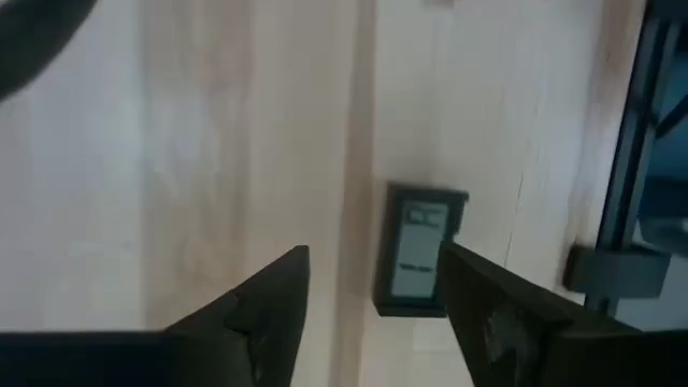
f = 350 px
**Question:** Range to point (180, 246)?
**Answer:** Around 6.2 inches

**Question:** If I'm looking through this camera, how far away is the tiny black gadget seen at (419, 263)?
**Answer:** Around 6.4 inches

**Question:** I'd like the distance from the camera to point (227, 275).
**Answer:** Around 6.4 inches

